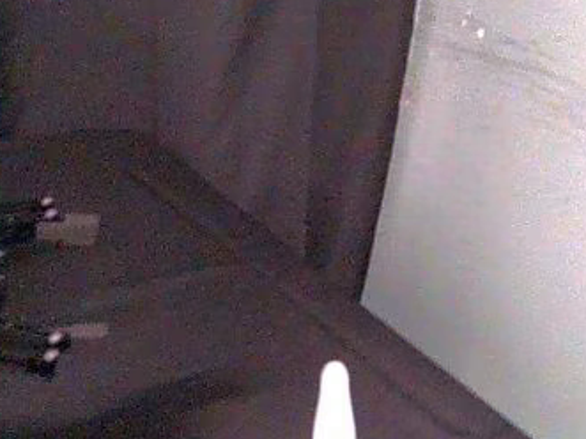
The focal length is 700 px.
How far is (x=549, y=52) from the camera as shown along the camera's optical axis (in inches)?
28.18

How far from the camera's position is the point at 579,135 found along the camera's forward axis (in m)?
0.709

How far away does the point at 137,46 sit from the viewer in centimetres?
78.3

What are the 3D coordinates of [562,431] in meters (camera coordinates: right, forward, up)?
(0.308, 0.798, -0.242)

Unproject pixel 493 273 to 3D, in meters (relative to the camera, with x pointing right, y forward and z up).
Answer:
(0.237, 0.830, -0.064)

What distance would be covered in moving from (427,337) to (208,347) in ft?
1.609

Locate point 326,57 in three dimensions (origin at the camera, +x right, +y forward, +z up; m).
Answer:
(0.041, 0.840, 0.195)

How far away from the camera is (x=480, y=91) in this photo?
791 millimetres

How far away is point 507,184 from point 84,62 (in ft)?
1.615

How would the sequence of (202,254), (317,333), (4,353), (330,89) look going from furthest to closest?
(330,89) > (202,254) > (317,333) > (4,353)

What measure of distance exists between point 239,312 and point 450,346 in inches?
17.17

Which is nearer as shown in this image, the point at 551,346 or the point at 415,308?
the point at 551,346

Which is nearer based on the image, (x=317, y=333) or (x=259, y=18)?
(x=317, y=333)

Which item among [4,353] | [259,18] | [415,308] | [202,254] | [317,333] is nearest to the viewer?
[4,353]

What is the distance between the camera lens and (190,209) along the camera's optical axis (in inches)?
27.07

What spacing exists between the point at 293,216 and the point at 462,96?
27.4 centimetres

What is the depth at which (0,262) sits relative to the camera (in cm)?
36.2

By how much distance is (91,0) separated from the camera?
2.405ft

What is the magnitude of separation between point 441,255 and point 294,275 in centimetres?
33.5

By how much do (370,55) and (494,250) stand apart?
0.892ft

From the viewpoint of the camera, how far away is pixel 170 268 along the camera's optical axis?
0.594 meters

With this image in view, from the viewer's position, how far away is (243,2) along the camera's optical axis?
788 mm
